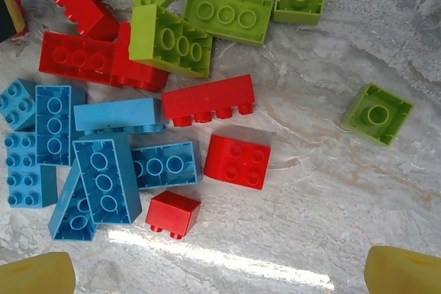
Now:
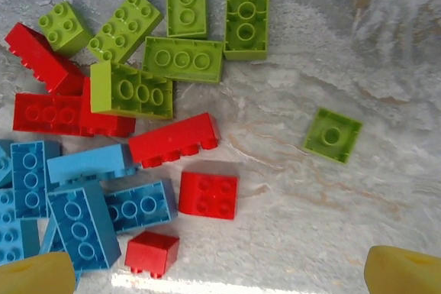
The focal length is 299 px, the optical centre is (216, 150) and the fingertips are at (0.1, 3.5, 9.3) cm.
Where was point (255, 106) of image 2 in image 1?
[297, 75]
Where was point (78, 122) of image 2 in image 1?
[110, 70]
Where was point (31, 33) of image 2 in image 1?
out of view
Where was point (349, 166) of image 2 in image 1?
[387, 149]
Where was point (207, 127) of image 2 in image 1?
[248, 91]
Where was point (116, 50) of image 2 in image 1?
out of view
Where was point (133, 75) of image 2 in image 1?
[176, 24]
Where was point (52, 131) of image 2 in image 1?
[79, 77]
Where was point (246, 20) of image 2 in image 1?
out of view
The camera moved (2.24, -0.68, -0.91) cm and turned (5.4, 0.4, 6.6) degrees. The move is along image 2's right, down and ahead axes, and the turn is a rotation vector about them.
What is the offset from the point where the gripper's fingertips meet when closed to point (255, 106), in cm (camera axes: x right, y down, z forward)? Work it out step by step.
Same point in image 1: (297, 75)
Lens distortion: small
With the camera's turn undone = (297, 75) rotated by (-5.4, -0.4, -6.6) degrees = (286, 96)
Parallax in x = 286 - 255 = 31 px
Pixels from centre = 286 - 216 = 70 px
Depth = (focal length × move right - pixels from centre × move ahead) / parallax = (299 × 2.24 - 70 × (-0.91)) / 31 = (669.76 - (-63.7)) / 31 = 733.46 / 31 = 23.7 cm
Right of the camera = (x - centre x) × depth / focal length = (255 - 216) × 23.7 / 299 = 3.1 cm
Down from the camera = (y - centre y) × depth / focal length = (106 - 150) × 23.7 / 299 = -3.5 cm
From the fingertips = (right, down, depth) - fingertips = (3.1, -3.5, 23.7) - (0.1, 3.5, 9.3) = (3.0, -7.0, 14.4) cm
If I closed now, would that point be between the fingertips? no
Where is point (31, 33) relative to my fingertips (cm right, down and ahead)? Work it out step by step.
Same point in image 1: out of view, so can't triangulate
Estimated depth ≈ 23.7 cm
Right of the camera ≈ -14.8 cm
Down from the camera ≈ -9.4 cm
From the fingertips = (right, down, depth) - fingertips = (-14.8, -9.4, 23.7) - (0.1, 3.5, 9.3) = (-14.9, -12.9, 14.4) cm
If I closed now, would that point be between the fingertips? no
